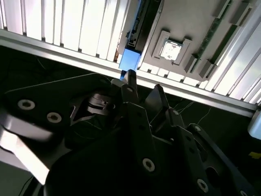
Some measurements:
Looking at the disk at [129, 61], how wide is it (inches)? 0.8 in
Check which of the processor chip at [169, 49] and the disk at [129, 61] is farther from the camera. the processor chip
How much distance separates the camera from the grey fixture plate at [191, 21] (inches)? 11.6 in
